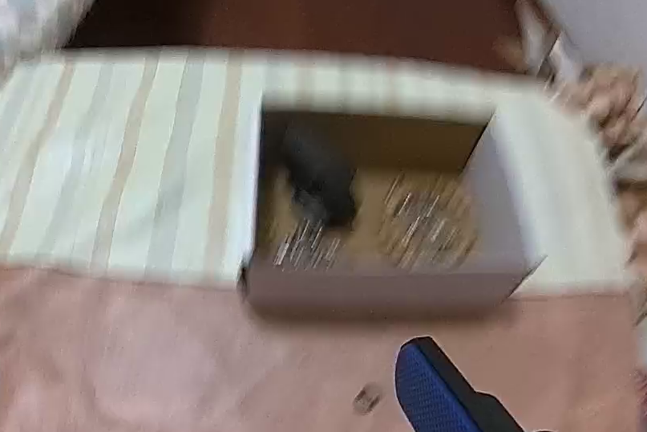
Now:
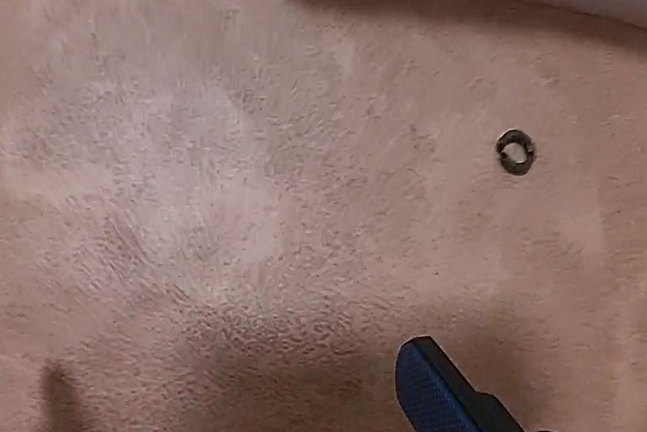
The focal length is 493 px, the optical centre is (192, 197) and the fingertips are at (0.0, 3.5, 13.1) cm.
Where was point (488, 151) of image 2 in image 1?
[351, 401]
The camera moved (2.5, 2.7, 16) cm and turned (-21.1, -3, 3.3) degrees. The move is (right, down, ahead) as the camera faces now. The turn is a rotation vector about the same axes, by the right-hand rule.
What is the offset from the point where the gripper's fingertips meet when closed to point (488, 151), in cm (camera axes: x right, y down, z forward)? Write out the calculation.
Match in image 1: (351, 401)
Lens distortion: too large to triangulate
Depth ≈ 13.1 cm
Right of the camera ≈ 9.0 cm
Down from the camera ≈ -1.4 cm
From the fingertips = (right, down, depth) − fingertips = (9.0, -1.4, 13.1) − (0.0, 3.5, 13.1) = (9.0, -4.9, 0.0) cm
Between the fingers? no
